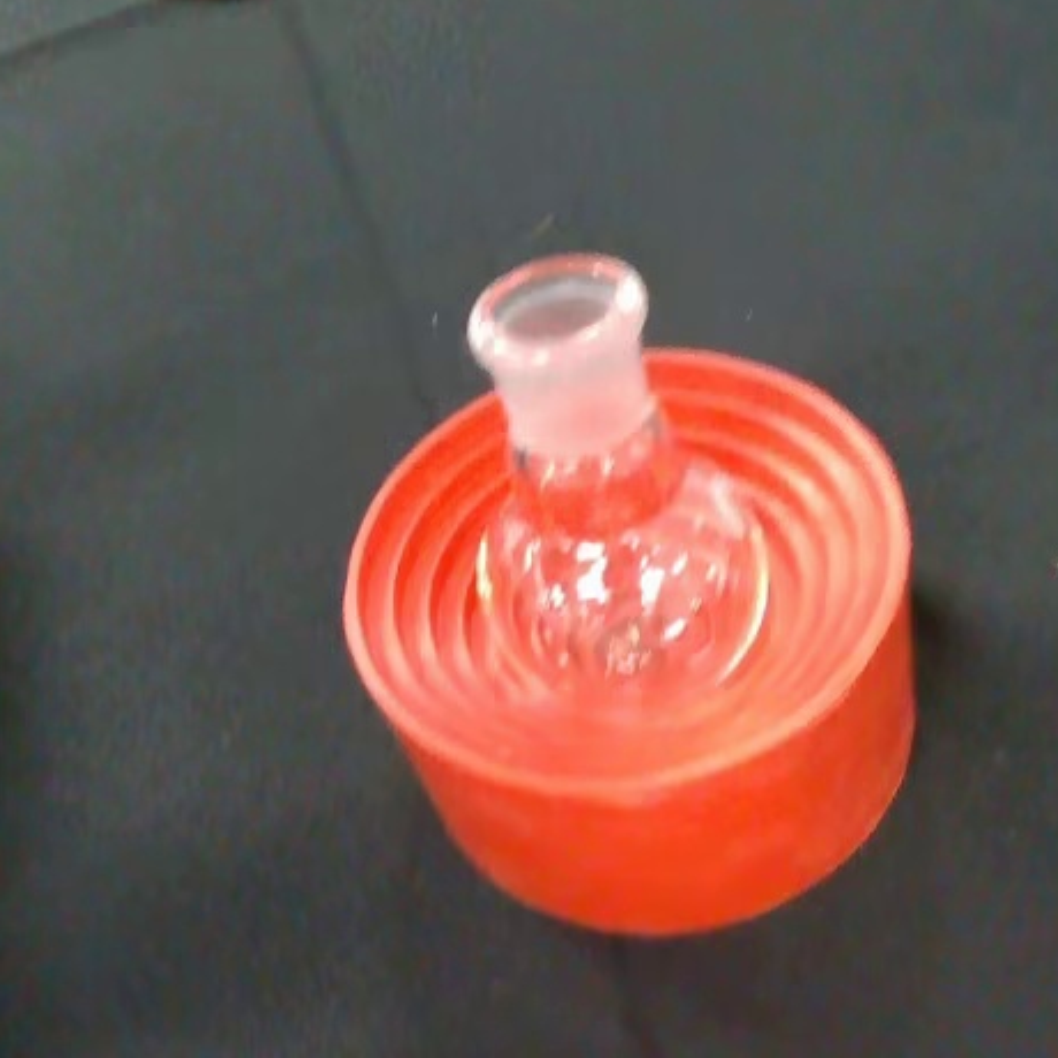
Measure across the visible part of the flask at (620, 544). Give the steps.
Physical span ≈ 7.3 cm
Edge pixels: (610, 258), (626, 711)
Apparent span = √((626 − 610)² + (711 − 258)²) = 453 px
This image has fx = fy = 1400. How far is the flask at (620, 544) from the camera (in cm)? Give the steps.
Depth = focal length × physical span / apparent span = 1400 × 7.3 / 453 = 22.6 cm
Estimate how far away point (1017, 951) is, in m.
0.23
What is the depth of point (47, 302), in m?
0.41
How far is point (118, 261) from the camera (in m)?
0.42
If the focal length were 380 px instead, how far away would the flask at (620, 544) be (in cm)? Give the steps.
Depth = focal length × physical span / apparent span = 380 × 7.3 / 453 = 6.1 cm
